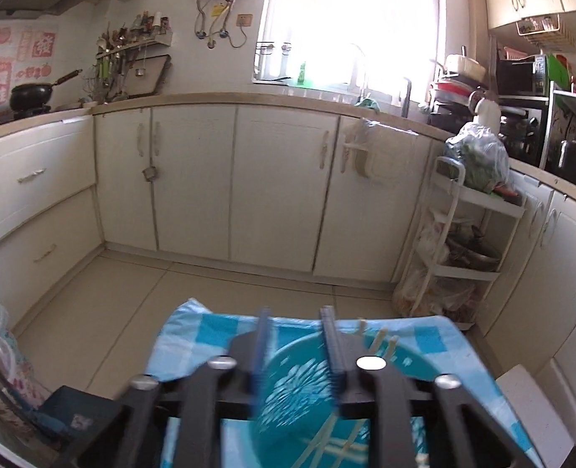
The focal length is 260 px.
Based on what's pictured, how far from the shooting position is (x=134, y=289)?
0.965 metres

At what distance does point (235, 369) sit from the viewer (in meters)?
0.074

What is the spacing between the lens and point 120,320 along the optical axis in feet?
2.615

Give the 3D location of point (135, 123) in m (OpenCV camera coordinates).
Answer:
(-0.640, -0.473, 0.876)

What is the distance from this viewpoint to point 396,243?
1.020 meters

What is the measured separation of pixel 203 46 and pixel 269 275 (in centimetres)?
137.2

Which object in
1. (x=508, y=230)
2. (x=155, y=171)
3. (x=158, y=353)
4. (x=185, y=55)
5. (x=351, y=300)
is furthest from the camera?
(x=185, y=55)

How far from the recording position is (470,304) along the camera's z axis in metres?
0.878

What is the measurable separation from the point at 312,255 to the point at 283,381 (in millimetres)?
930

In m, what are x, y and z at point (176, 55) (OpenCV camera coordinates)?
(-0.683, -1.101, 1.190)

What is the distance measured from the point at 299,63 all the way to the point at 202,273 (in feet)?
4.127

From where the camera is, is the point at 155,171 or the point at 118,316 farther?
the point at 155,171

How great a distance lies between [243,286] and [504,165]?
1.120 m

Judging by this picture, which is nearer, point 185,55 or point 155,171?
point 155,171

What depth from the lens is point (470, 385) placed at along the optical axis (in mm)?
260

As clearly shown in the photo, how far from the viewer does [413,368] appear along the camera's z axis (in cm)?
14.8

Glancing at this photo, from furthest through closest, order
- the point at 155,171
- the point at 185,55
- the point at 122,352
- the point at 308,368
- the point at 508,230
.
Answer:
the point at 185,55 > the point at 155,171 > the point at 508,230 > the point at 122,352 > the point at 308,368

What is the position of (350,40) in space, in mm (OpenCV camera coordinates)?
(357, -1144, 1169)

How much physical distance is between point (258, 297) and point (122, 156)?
87.1cm

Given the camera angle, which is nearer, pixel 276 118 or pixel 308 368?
pixel 308 368

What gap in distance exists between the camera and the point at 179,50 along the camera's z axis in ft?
3.855

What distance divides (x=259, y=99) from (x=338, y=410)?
948mm

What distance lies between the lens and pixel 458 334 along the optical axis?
35.9cm
